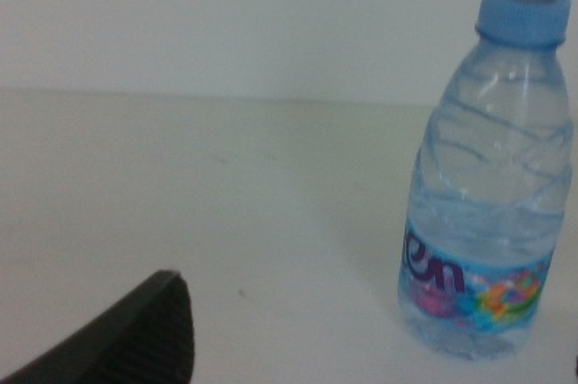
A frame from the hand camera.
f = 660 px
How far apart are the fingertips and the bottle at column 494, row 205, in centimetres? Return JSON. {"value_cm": 14.4}
